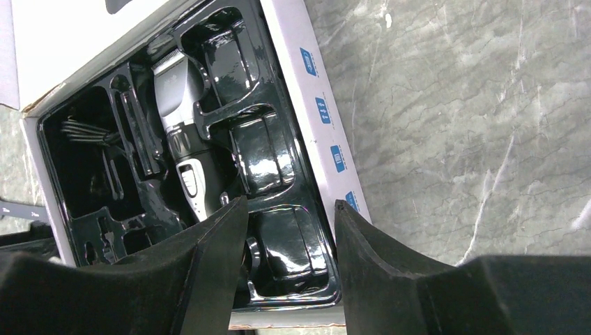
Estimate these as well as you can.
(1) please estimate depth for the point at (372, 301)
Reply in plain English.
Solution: That's 6.6 centimeters.
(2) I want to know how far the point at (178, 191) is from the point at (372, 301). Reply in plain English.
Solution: They're about 19.3 centimeters apart.
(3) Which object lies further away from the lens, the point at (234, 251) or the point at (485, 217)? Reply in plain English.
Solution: The point at (485, 217) is more distant.
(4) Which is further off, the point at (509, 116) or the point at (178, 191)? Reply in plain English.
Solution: Probably the point at (178, 191).
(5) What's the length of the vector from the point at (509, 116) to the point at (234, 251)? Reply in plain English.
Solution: Looks like 16.2 centimeters.
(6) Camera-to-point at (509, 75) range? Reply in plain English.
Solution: I'd estimate 16.4 centimeters.
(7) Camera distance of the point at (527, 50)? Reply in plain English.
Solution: Somewhere near 15.9 centimeters.
